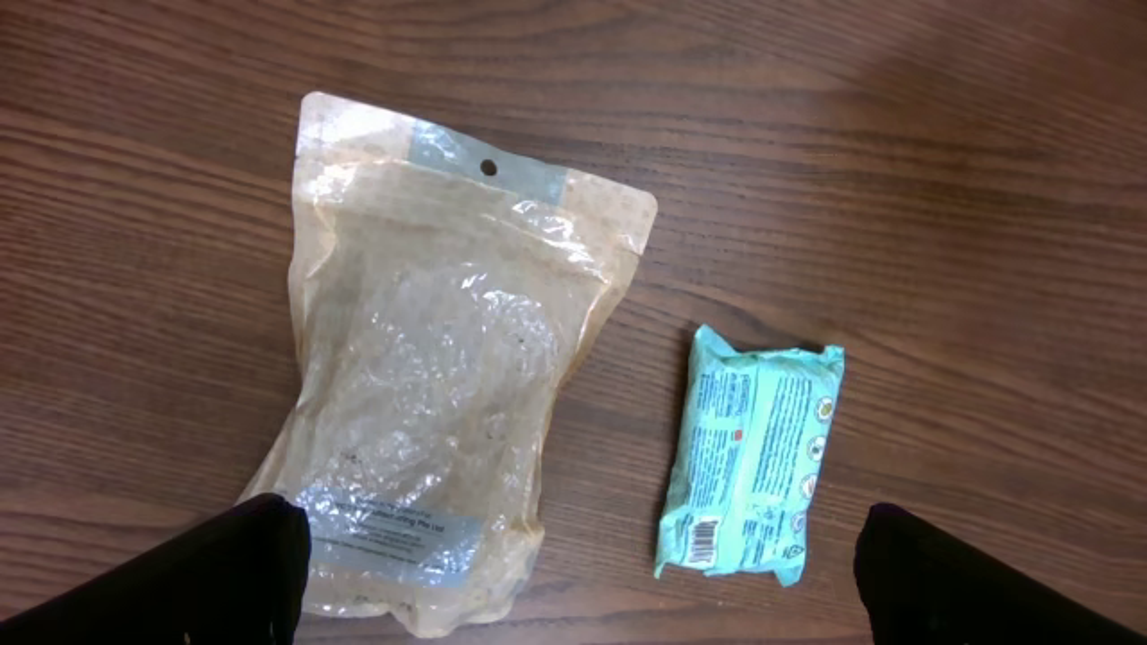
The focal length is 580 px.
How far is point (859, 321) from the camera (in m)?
0.31
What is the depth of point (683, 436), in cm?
28.2
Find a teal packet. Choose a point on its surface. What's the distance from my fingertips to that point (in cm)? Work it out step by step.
Where the fingertips would meet: pixel (569, 530), depth ≈ 9.5 cm
Teal packet: pixel (751, 455), depth ≈ 28.0 cm
Forward = object depth - fingertip depth = 28.0 - 9.5 = 18.5 cm
Right of the fingertips ≈ 8.6 cm
Down from the fingertips ≈ 3.0 cm
Distance = √(forward² + right² + down²) = √(18.5² + 8.6² + 3.0²) = 20.6 cm
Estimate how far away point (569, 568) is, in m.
0.30
